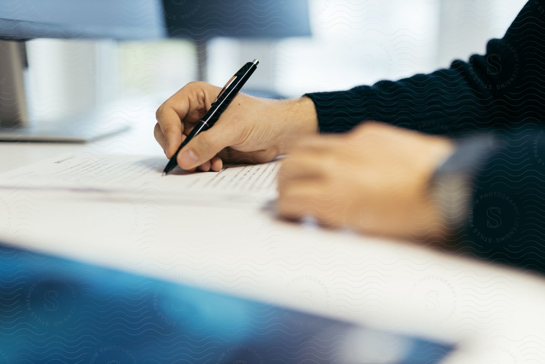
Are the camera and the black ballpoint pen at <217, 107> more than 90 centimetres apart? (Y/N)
N
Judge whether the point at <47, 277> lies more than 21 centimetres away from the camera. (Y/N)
Y
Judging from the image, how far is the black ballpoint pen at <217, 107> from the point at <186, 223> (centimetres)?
10.9 centimetres
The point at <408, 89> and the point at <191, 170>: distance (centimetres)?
20.8 centimetres
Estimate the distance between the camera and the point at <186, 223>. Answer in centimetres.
40.1 centimetres
